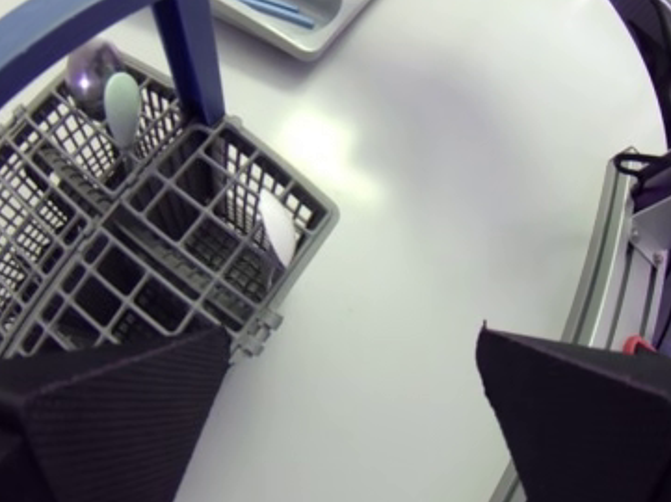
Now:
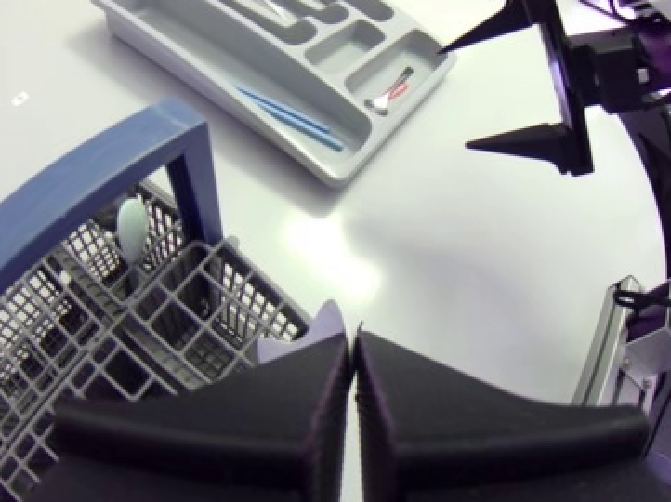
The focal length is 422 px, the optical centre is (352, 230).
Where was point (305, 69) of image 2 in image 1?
out of view
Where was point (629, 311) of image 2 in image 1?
[633, 180]
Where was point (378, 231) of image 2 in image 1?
[356, 103]
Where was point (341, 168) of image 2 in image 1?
[312, 40]
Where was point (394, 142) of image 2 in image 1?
[368, 15]
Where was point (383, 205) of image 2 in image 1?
[362, 77]
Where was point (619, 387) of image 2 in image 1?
[629, 261]
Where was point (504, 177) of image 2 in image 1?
[489, 47]
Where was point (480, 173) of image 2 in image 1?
[463, 44]
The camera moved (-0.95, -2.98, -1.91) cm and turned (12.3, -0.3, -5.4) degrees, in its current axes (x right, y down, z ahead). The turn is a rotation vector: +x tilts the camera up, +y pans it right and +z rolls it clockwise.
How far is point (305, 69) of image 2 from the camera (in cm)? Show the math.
Same point in image 1: out of view, so can't triangulate
Depth: about 38.2 cm
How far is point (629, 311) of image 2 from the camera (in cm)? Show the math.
Same point in image 1: (633, 180)
Lens distortion: too large to triangulate
Depth: about 36.2 cm
